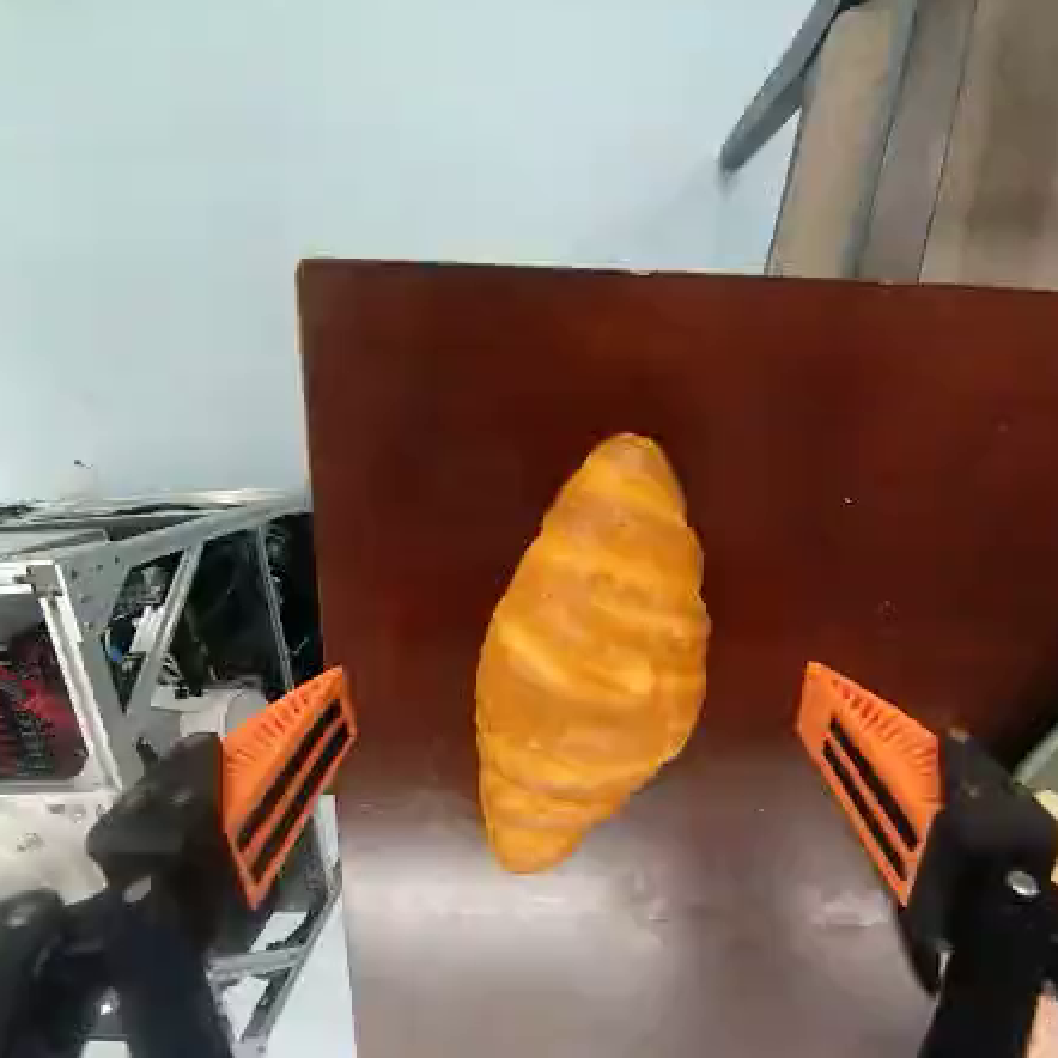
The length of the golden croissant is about 11 centimeters.
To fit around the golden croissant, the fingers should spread 6 centimeters.
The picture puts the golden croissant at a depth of 15 centimeters.
